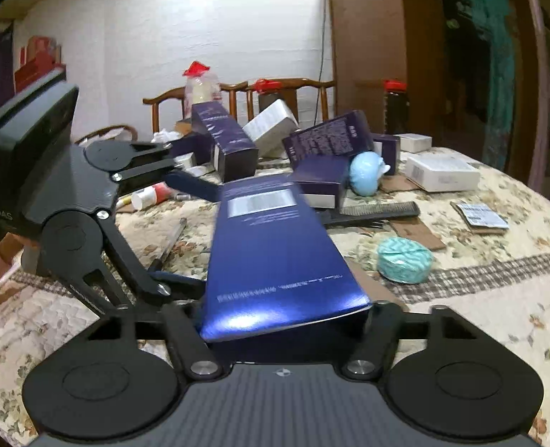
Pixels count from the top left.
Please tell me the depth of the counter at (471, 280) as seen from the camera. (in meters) 0.16 meters
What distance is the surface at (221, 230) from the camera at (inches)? 5 inches
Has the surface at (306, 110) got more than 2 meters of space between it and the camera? Nope
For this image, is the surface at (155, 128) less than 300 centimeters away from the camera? Yep
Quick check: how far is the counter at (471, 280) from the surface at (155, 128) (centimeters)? 127 centimeters
